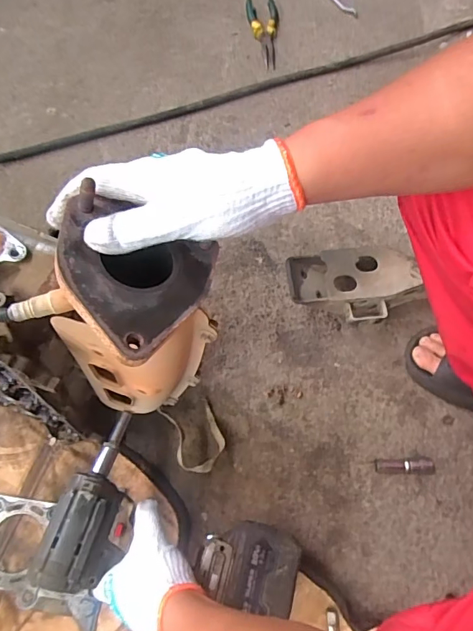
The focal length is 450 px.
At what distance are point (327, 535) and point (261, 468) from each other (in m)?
0.123

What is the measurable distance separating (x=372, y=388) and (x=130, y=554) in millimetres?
410

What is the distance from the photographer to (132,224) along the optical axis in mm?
301

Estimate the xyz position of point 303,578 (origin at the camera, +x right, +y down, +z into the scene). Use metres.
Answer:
(0.087, 0.340, 0.577)

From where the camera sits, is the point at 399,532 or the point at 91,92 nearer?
the point at 399,532

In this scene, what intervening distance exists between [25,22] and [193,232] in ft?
3.292

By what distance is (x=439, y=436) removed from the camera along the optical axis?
0.664m

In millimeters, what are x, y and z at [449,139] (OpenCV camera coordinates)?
(141, -116, 294)

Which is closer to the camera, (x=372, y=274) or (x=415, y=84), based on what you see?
(x=415, y=84)

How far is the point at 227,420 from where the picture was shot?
0.659 m

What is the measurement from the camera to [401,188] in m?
0.323

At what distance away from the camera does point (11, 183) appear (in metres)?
0.808

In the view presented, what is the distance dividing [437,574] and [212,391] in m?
0.393

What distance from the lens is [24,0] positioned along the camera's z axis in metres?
1.015

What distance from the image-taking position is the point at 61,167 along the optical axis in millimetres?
823

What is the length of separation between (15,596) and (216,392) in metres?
0.360

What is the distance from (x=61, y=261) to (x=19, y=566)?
0.489 metres

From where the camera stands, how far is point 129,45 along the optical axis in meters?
0.946

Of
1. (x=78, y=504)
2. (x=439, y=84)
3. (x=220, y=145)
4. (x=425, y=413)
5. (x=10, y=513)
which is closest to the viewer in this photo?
(x=439, y=84)

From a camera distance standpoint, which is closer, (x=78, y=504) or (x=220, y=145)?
(x=78, y=504)

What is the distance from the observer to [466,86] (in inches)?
11.16

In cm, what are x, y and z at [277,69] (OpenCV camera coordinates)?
(8.4, -50.8, 92.0)

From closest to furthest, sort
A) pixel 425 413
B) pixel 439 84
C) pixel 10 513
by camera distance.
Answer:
pixel 439 84 → pixel 10 513 → pixel 425 413
